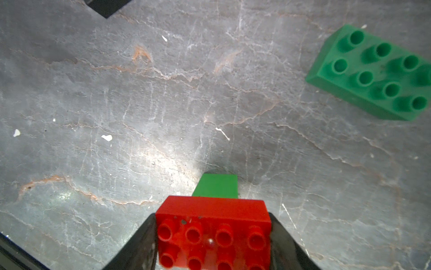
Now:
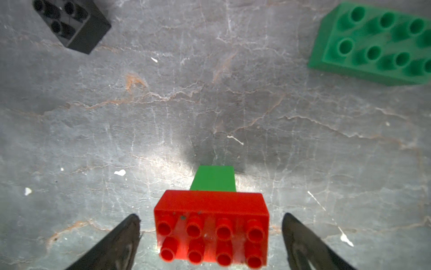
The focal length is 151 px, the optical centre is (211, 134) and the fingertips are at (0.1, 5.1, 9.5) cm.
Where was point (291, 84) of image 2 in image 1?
[286, 93]
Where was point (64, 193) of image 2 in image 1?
[50, 144]
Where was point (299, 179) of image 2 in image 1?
[276, 189]
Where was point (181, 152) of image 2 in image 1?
[169, 132]
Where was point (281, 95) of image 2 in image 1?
[274, 101]
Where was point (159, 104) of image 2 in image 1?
[158, 81]
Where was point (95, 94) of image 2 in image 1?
[103, 56]
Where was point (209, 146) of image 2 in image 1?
[197, 133]
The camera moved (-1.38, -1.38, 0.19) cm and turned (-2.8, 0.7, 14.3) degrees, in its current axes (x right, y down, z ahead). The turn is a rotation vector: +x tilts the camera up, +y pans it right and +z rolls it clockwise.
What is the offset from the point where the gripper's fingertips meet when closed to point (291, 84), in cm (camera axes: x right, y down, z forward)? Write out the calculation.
Match in image 1: (286, 93)
Lens distortion: small
With the camera's turn undone = (286, 93) rotated by (2.8, -0.7, -14.3) degrees = (272, 68)
Disparity in x = 272 - 291 = -19 px
Pixels from centre = 272 - 211 = 61 px
Depth = (focal length * move right - pixels from centre * move ahead) / disparity = (151 * (-1.38) - 61 * 0.19) / (-19) = (-208.38 - 11.59) / (-19) = -219.97 / (-19) = 11.6 cm
Right of the camera ≈ 6.2 cm
Down from the camera ≈ -3.6 cm
Offset = (right, down, depth) - fingertips = (6.2, -3.6, 11.6) - (0.1, 5.1, 9.5) = (6.1, -8.7, 2.1) cm
Is that point where the fingertips would close? no
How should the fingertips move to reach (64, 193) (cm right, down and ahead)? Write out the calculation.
Match in image 1: (50, 144)
Lens distortion: small, but non-square pixels can throw off triangulation
Depth ≈ 16.1 cm
Right of the camera ≈ -15.7 cm
Down from the camera ≈ 5.9 cm
Offset = (right, down, depth) - fingertips = (-15.7, 5.9, 16.1) - (0.1, 5.1, 9.5) = (-15.8, 0.8, 6.6) cm
Is that point where the fingertips would close? no
